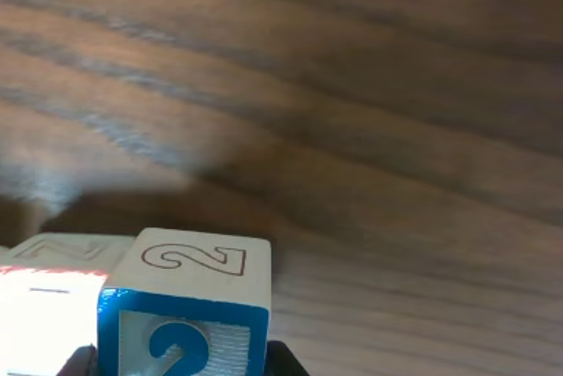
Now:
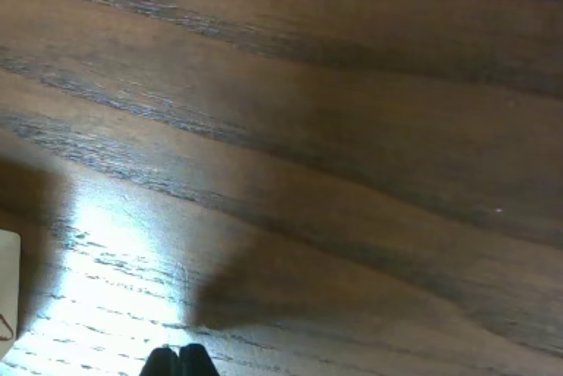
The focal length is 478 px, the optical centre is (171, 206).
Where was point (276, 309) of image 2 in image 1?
[479, 270]
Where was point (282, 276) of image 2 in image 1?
[485, 241]
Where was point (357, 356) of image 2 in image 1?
[550, 309]
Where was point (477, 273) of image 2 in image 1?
out of view
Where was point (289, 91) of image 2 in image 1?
[499, 84]
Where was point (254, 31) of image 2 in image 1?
[472, 36]
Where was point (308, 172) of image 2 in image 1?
[513, 150]
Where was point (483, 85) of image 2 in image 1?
out of view
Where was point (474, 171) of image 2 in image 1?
out of view
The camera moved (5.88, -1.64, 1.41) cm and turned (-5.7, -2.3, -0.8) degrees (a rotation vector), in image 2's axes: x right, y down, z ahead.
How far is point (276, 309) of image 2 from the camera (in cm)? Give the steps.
In image 1: (479, 270)
Lens distortion: small
With the camera's turn undone = (479, 270) rotated by (5.7, 2.3, 0.8) degrees = (503, 228)
Disparity in x = 503 − 276 = 227 px
Pixels from centre = 503 − 171 = 332 px
Depth = (focal length × move right − pixels from centre × move ahead) / disparity = (478 × 5.88 − 332 × 1.41) / 227 = (2810.64 − 468.12) / 227 = 2342.52 / 227 = 10.3 cm
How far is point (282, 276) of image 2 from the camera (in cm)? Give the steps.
In image 1: (485, 241)
Lens distortion: small
With the camera's turn undone = (485, 241) rotated by (5.7, 2.3, 0.8) degrees = (512, 198)
Disparity in x = 512 − 282 = 230 px
Pixels from centre = 512 − 171 = 341 px
Depth = (focal length × move right − pixels from centre × move ahead) / disparity = (478 × 5.88 − 341 × 1.41) / 230 = (2810.64 − 480.81) / 230 = 2329.83 / 230 = 10.1 cm
